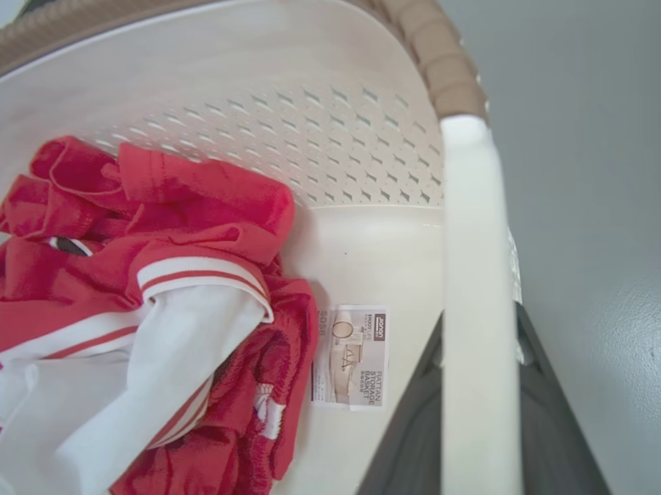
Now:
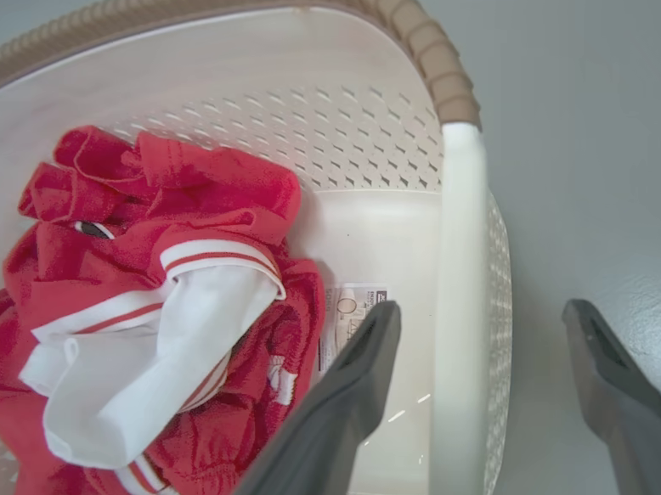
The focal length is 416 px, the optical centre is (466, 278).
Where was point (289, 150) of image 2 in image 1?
[282, 163]
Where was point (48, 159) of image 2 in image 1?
[25, 171]
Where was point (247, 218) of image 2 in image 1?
[233, 234]
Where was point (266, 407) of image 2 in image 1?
[251, 441]
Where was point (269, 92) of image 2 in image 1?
[260, 99]
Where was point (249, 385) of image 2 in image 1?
[232, 416]
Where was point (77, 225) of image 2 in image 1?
[52, 241]
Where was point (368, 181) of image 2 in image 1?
[367, 196]
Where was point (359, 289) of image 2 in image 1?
[357, 311]
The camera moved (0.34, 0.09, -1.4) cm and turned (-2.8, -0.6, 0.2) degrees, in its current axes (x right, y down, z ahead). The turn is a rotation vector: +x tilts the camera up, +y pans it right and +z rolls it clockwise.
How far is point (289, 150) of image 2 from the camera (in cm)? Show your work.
In image 1: (282, 163)
Lens distortion: small
Without the rotation = (282, 163) rotated by (2.8, 0.6, -0.2) degrees = (284, 142)
Shift in y = 142 - 150 = -8 px, too small to triangulate
Depth ~ 20.5 cm
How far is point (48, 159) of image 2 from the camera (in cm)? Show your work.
In image 1: (25, 171)
Lens distortion: too large to triangulate
Depth ~ 19.3 cm
